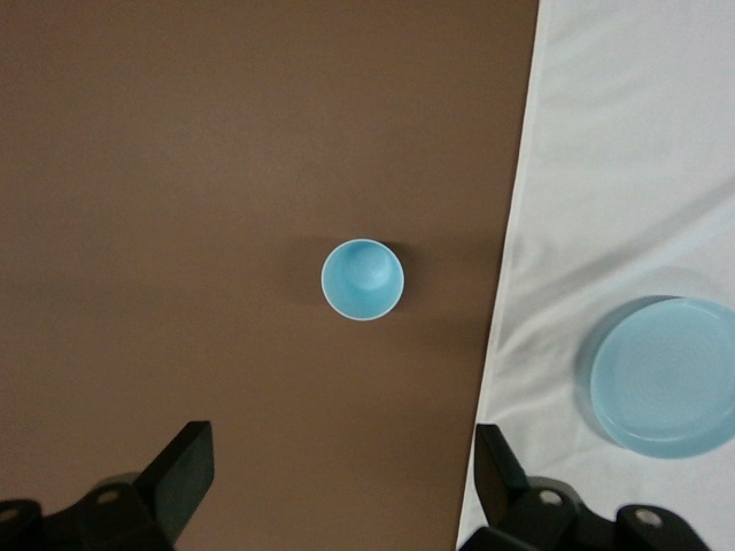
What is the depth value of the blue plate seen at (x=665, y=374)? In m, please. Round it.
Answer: 0.49 m.
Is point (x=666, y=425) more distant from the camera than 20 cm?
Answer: Yes.
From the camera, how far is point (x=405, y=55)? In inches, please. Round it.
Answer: 18 in.
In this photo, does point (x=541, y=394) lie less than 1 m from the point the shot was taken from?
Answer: Yes.
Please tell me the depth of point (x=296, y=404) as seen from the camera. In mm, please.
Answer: 529 mm.
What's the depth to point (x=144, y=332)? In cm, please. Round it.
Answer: 52 cm.
